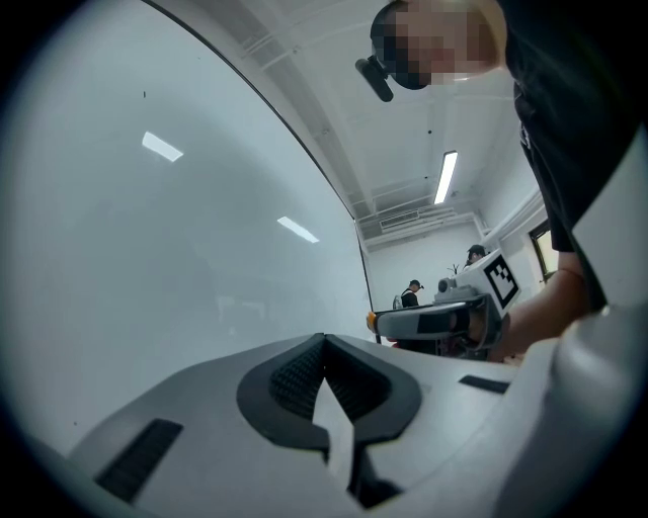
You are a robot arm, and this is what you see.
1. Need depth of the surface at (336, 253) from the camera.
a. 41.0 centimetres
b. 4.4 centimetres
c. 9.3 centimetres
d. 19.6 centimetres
a
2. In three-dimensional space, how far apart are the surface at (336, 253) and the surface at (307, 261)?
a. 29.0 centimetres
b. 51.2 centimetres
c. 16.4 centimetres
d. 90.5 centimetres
c
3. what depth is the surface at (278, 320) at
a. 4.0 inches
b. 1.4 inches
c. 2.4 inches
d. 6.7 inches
d
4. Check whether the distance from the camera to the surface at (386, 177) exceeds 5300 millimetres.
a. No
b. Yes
a
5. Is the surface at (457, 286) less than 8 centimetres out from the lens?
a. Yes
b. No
b
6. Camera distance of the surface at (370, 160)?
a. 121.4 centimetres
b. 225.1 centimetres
b
